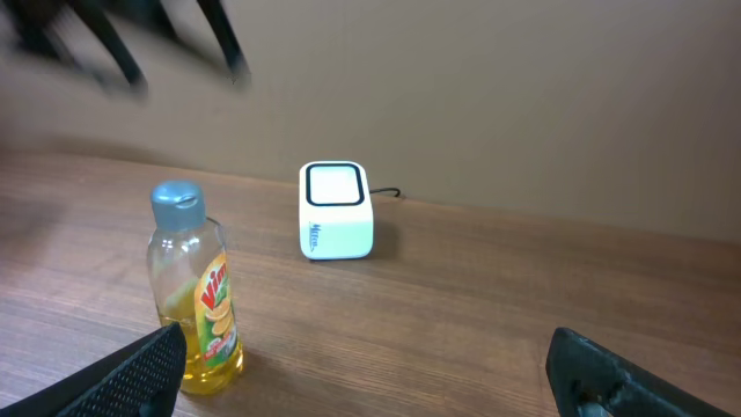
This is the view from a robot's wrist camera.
| the bottle at (186,254) left/right from fingers | left: 12 cm |
